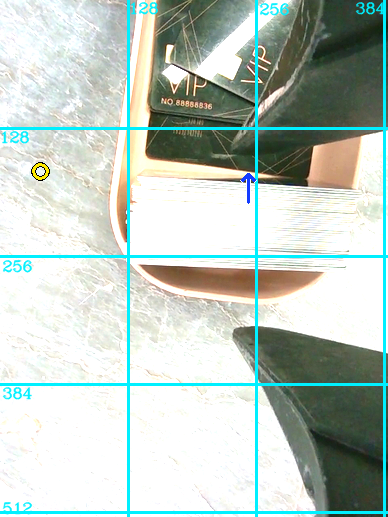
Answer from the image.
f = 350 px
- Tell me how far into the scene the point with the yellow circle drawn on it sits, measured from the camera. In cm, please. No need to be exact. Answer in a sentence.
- The depth is 18 cm.
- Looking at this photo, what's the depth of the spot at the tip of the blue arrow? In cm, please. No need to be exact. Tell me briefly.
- Roughly 18 cm from the viewpoint.
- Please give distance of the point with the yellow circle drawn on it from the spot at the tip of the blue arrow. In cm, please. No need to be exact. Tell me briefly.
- Approximately 11 cm.
